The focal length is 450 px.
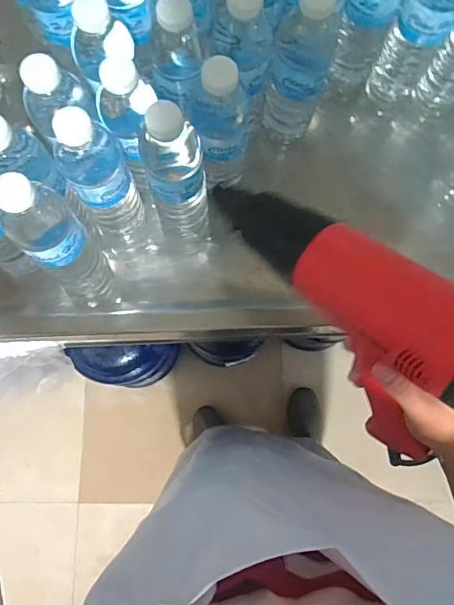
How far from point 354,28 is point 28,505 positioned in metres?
1.431

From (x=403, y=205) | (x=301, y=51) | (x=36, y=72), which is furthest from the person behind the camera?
(x=403, y=205)

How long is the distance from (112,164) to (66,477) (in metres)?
1.190

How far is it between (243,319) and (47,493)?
1.023 meters

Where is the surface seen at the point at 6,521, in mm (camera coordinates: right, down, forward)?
(-645, 640, 1309)

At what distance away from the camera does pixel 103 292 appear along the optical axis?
0.557m

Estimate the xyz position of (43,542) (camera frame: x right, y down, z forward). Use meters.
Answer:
(-0.530, 0.695, 1.296)

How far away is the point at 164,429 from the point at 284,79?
44.25 inches

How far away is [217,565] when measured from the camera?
0.222 metres

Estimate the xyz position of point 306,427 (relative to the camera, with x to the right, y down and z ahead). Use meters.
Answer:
(0.231, 0.365, 1.324)

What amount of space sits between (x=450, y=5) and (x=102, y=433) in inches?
50.98

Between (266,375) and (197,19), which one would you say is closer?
(197,19)

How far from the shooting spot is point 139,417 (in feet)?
4.506

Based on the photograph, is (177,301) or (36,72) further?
(177,301)

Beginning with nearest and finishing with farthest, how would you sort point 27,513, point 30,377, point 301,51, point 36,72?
point 36,72 → point 301,51 → point 30,377 → point 27,513

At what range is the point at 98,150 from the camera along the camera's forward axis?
0.433m

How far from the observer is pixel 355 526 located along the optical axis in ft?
0.911

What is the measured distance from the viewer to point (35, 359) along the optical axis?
0.894 meters

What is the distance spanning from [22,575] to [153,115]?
1.384m

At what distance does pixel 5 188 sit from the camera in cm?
35.1

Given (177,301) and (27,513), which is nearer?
(177,301)

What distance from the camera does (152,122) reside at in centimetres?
37.4

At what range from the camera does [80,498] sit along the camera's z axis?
134.5 cm
